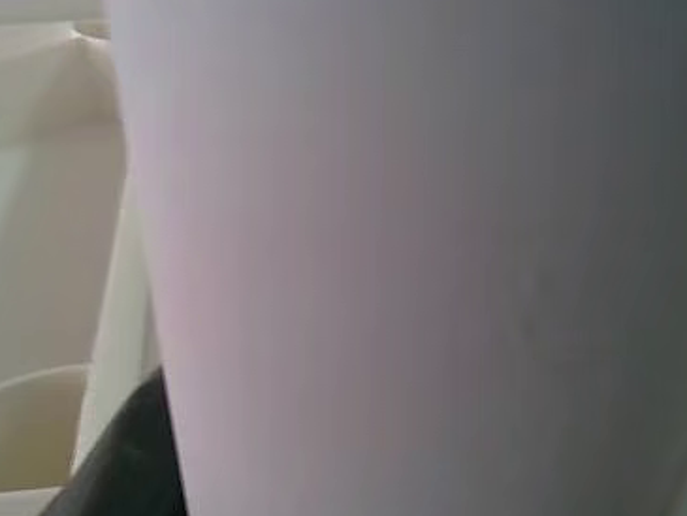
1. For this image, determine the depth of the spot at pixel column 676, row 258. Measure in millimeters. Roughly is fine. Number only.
46
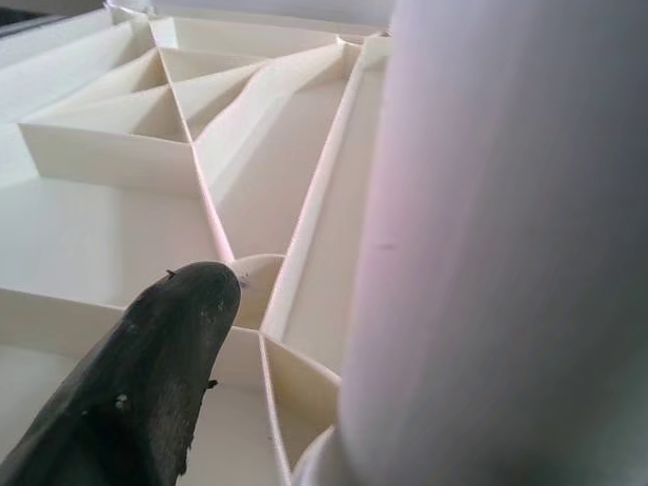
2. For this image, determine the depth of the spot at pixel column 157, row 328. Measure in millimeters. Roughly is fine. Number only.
67
